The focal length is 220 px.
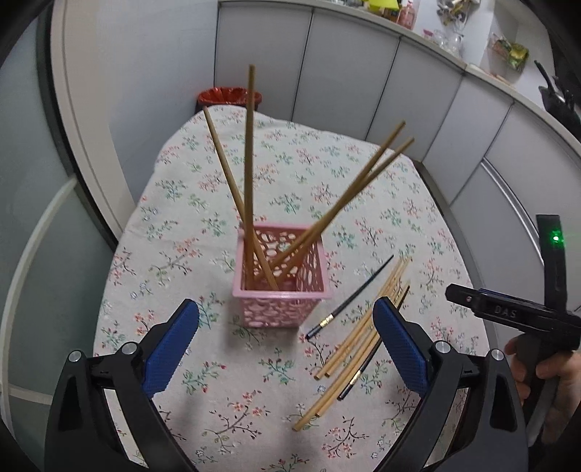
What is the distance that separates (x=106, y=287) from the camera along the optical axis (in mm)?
219

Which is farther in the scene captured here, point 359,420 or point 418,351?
point 359,420

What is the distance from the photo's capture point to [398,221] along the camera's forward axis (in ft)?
1.257

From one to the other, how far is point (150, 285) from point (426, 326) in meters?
0.380

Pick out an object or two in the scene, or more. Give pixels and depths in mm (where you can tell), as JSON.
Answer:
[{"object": "pink basket", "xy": [285, 286]}, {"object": "flowered cloth", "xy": [181, 189], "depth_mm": 341}]

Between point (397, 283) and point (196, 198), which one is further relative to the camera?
point (196, 198)

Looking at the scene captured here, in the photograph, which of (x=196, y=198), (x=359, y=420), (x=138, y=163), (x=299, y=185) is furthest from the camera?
(x=138, y=163)

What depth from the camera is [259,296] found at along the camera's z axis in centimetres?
16.0

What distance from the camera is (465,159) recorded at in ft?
2.393

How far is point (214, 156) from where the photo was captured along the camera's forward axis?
0.405 m

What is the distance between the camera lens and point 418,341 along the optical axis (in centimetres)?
7.2

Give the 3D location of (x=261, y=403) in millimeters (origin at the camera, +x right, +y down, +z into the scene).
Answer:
(-26, 168, 185)

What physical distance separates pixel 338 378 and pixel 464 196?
38.86 inches

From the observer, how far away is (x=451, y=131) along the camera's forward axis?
800 mm

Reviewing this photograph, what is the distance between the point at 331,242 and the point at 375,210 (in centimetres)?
12.8

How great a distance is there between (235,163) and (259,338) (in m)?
0.315

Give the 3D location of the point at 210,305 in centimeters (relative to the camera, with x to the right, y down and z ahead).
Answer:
(-8.9, 7.7, 24.5)

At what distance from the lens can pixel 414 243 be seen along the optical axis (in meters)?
0.356
